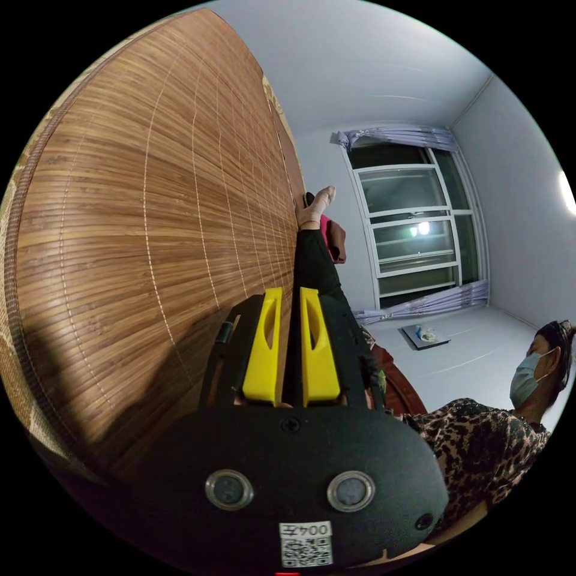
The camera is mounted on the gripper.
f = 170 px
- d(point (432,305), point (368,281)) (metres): 1.28
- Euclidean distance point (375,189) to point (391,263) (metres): 1.30
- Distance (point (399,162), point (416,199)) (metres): 0.76
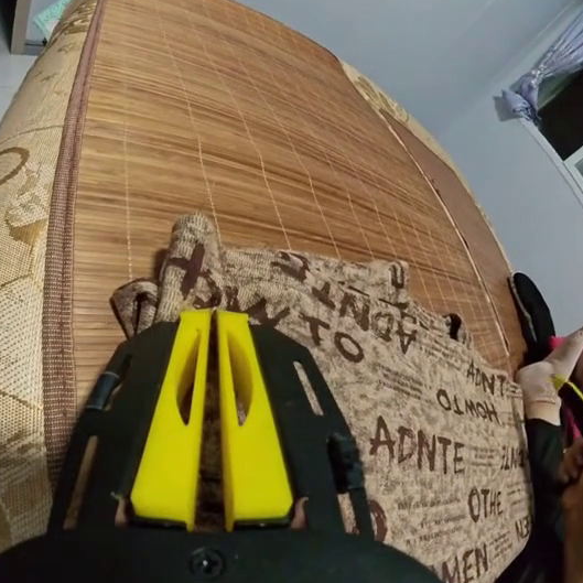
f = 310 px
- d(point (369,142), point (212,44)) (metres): 0.44
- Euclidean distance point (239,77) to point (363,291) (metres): 0.45
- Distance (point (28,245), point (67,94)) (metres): 0.21
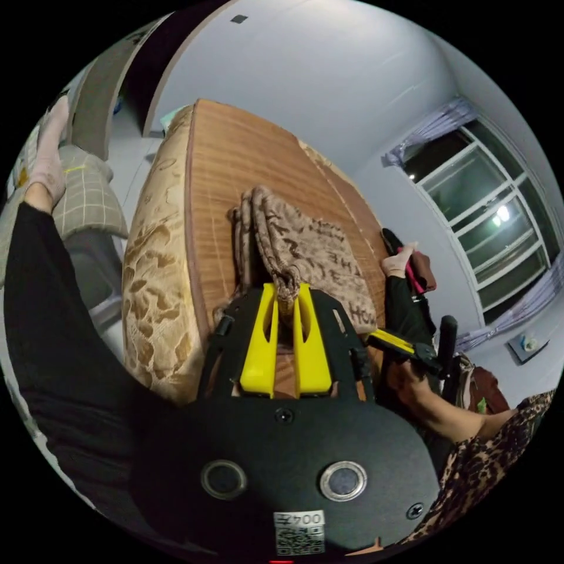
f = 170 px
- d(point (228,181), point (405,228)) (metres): 2.84
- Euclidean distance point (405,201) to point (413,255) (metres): 2.02
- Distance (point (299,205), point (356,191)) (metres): 1.54
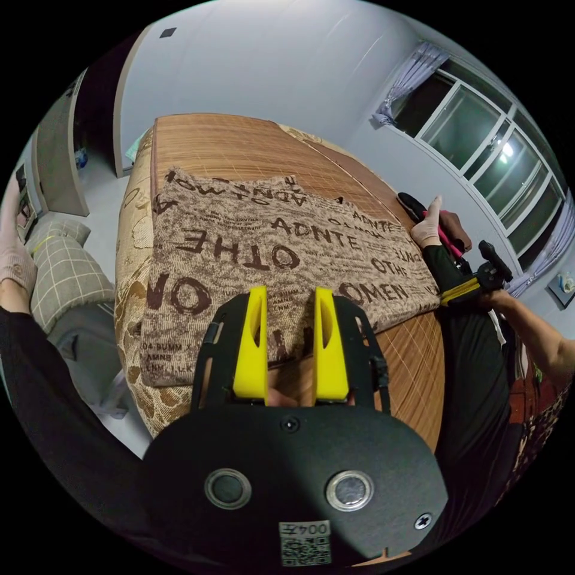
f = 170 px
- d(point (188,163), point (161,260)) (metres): 0.39
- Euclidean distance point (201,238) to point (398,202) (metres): 1.45
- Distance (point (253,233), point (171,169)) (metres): 0.21
